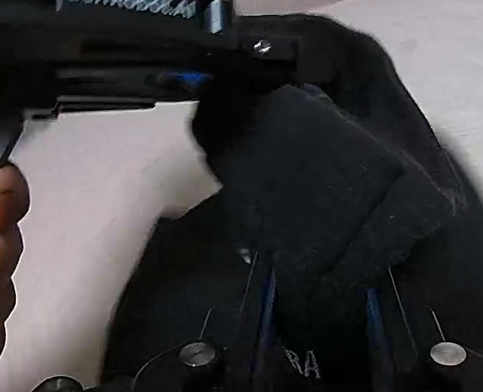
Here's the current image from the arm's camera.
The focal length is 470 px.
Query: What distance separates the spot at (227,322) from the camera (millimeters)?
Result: 103
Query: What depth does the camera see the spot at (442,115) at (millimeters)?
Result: 310
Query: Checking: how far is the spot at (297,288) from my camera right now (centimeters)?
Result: 12
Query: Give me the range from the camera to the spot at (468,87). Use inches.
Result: 12
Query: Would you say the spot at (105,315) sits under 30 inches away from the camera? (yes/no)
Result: yes
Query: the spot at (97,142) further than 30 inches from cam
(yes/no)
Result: no
